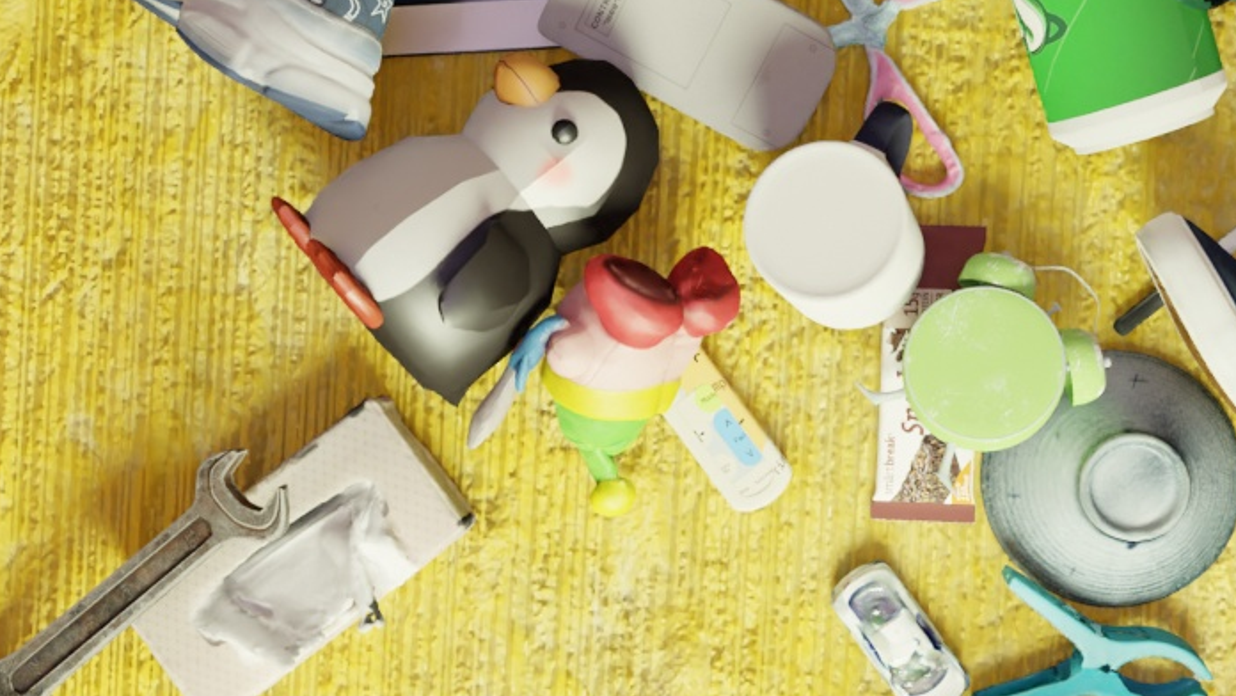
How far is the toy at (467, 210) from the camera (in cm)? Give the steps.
Opposite edges: (357, 317), (621, 70)
Actual size ≈ 18.5 cm
Size in the image = √((621 - 357)² + (317 - 70)²) = 362 px
Focal length ≈ 1630 px
Depth = focal length · actual size / size in the image = 1630 · 18.5 / 362 = 83.3 cm
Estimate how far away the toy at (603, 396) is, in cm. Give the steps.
Opposite edges: (727, 265), (591, 504)
Actual size ≈ 13.9 cm
Size in the image = √((727 - 591)² + (504 - 265)²) = 275 px
Depth = focal length · actual size / size in the image = 1630 · 13.9 / 275 = 82.4 cm
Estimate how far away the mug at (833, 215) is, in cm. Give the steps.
Opposite edges: (877, 105), (877, 325)
Actual size ≈ 11.0 cm
Size in the image = 325 - 105 = 220 px
Depth = focal length · actual size / size in the image = 1630 · 11.0 / 220 = 81.5 cm
